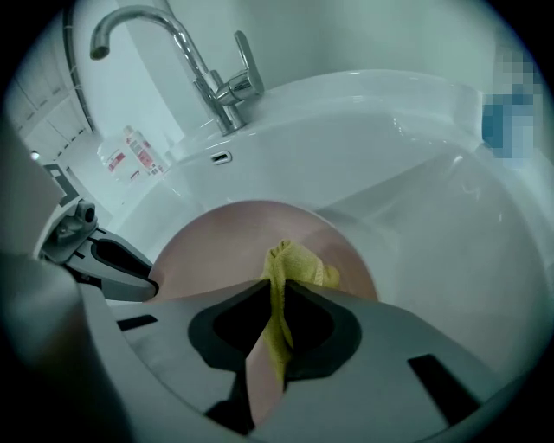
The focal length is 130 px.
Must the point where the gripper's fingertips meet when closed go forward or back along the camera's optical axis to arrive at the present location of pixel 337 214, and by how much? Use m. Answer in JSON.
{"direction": "forward", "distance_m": 0.050}

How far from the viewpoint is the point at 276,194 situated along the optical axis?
188mm

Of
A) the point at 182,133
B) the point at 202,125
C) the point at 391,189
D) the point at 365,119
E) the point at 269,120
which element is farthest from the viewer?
the point at 182,133

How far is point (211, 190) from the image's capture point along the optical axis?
0.26 m

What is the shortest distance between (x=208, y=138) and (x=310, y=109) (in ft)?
0.86

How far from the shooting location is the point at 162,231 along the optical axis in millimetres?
319

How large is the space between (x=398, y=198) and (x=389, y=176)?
0.084ft

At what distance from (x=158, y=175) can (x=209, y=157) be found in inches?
12.90

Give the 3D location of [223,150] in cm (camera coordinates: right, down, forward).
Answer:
(-8.2, -10.4, 18.0)

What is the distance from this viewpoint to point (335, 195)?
0.478 ft

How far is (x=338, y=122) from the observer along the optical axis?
9.9 centimetres

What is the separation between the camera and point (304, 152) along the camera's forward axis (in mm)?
132

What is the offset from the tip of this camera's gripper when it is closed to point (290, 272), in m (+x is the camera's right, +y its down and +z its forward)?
(0.019, -0.005, 0.006)

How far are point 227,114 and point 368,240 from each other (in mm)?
276

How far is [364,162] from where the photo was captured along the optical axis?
0.353ft

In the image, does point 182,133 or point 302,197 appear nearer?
point 302,197

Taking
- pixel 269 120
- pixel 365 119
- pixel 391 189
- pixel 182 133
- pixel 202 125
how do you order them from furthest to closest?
pixel 182 133 > pixel 202 125 > pixel 269 120 > pixel 391 189 > pixel 365 119

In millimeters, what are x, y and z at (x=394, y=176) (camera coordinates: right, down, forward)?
(113, -40, 98)

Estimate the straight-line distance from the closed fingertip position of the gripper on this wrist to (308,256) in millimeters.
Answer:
42

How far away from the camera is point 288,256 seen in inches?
4.57

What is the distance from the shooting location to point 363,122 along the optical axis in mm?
87

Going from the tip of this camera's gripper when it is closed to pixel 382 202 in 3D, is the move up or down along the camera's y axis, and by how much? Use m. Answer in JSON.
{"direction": "up", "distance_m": 0.070}

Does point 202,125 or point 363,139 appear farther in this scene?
point 202,125

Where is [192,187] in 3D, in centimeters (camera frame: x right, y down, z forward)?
(-21.3, -7.9, 29.2)

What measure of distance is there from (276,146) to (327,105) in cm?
9.0

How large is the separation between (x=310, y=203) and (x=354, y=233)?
0.219 feet

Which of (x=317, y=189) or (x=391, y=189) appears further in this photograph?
(x=317, y=189)
